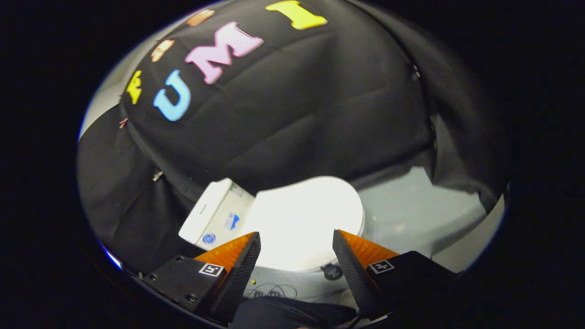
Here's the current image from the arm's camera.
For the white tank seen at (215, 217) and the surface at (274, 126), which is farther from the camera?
surface at (274, 126)
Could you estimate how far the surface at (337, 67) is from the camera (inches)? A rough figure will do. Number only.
16
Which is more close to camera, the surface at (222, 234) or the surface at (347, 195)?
surface at (347, 195)
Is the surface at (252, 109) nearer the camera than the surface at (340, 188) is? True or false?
False
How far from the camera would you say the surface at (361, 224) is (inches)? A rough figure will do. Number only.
12
